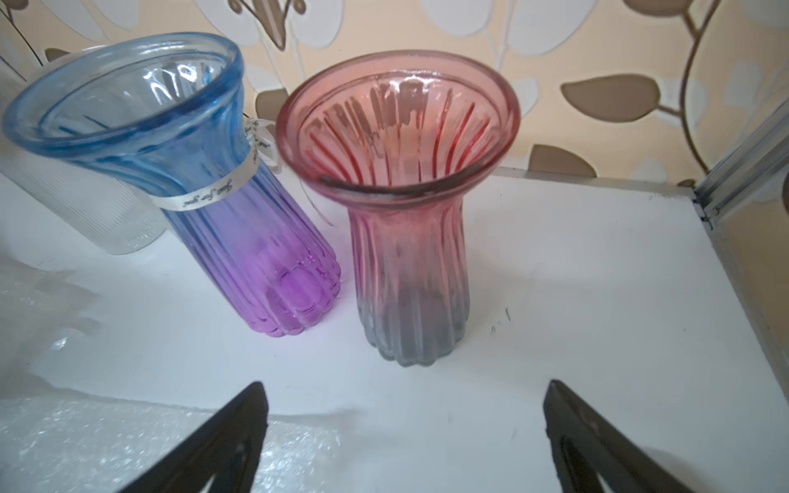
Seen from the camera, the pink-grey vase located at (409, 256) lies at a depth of 0.15 m.
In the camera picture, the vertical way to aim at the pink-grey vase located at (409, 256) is up.
